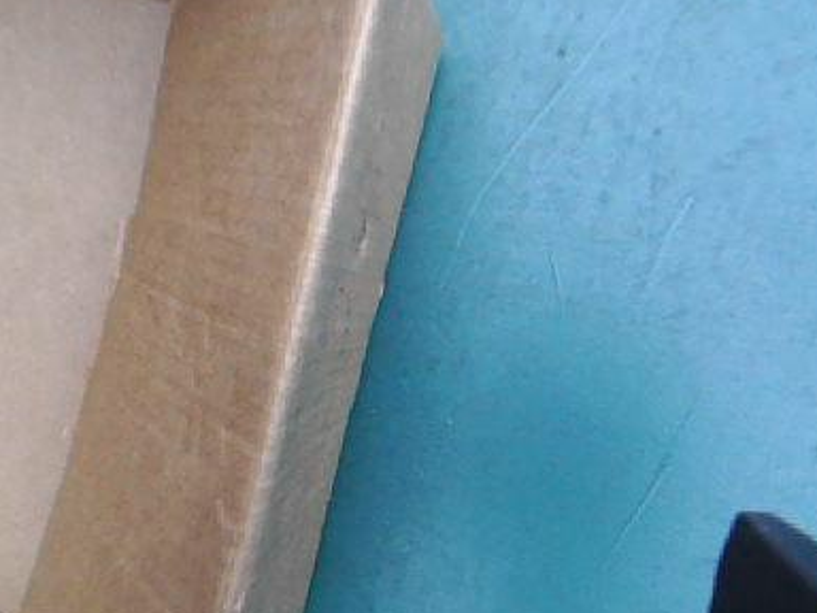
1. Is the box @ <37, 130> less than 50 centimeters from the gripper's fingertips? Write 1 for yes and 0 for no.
1
